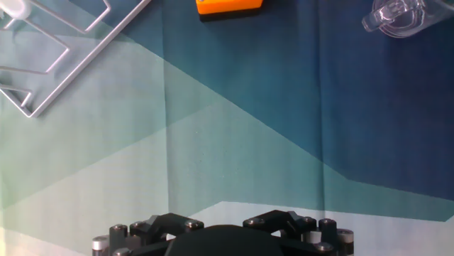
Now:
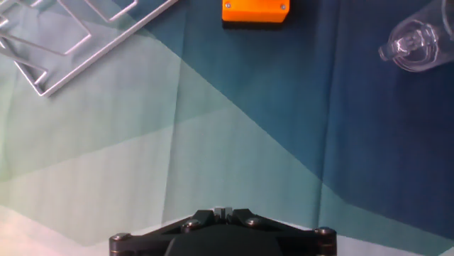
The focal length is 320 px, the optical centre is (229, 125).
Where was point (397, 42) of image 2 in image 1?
[380, 11]
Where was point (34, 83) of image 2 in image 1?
[20, 106]
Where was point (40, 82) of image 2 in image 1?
[27, 104]
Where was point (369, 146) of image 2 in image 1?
[365, 120]
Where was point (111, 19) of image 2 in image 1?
[86, 30]
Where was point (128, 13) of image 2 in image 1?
[103, 20]
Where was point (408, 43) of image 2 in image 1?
[392, 9]
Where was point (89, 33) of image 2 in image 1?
[66, 48]
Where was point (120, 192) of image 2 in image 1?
[124, 201]
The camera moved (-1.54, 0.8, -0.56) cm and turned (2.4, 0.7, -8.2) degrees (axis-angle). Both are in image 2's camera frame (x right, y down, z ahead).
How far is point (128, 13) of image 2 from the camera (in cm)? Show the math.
Match in image 1: (103, 20)
Lens distortion: small
With the camera's turn undone = (103, 20) rotated by (-2.4, -0.7, 8.2) degrees = (115, 17)
Shift in x = 115 - 128 = -13 px
Pixels from centre = 115 - 229 = -114 px
Depth = (focal length * move right - pixels from centre * move ahead) / shift = (320 * (-1.54) - (-114) * (-0.56)) / (-13) = (-492.8 - 63.84) / (-13) = -556.64 / (-13) = 42.8 cm
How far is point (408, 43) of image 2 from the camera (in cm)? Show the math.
Match in image 1: (392, 9)
Lens distortion: small
With the camera's turn undone = (392, 9) rotated by (-2.4, -0.7, 8.2) degrees = (399, 48)
Shift in x = 399 - 408 = -9 px, too small to triangulate
Depth by eye: about 35.9 cm
